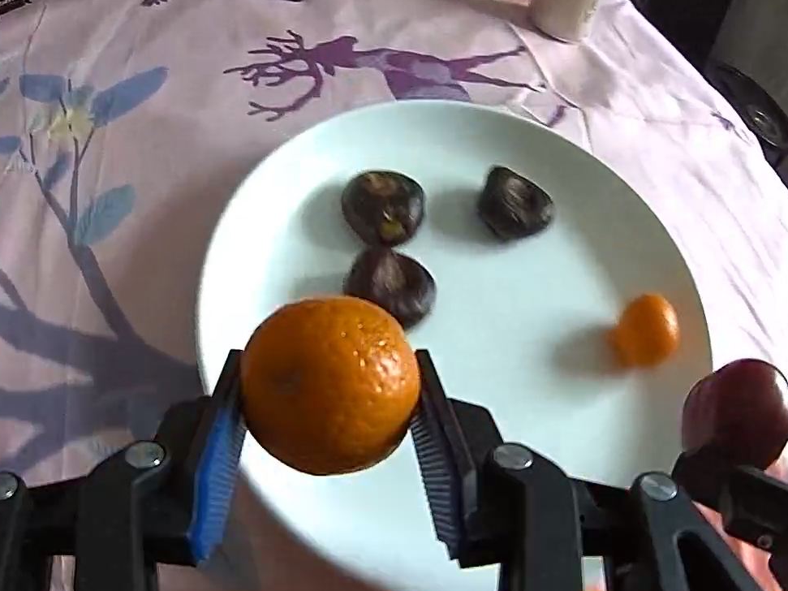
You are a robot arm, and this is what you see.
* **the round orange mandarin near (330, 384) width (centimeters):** 3.7
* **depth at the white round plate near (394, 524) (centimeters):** 16.7
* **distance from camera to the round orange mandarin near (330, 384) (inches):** 3.7
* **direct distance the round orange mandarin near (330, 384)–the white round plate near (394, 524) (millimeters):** 114
